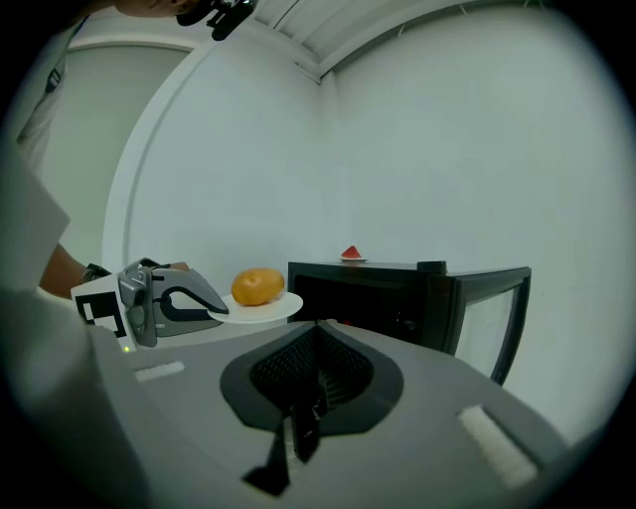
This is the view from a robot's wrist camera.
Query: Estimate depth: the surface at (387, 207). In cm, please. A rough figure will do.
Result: 65cm
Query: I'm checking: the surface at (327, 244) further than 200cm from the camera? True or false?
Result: False
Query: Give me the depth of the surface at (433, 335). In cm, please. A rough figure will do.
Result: 14cm
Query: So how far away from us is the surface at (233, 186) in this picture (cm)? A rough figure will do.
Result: 57cm
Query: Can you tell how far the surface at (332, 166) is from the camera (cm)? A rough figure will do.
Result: 87cm
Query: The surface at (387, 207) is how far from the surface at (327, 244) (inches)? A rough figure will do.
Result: 15in
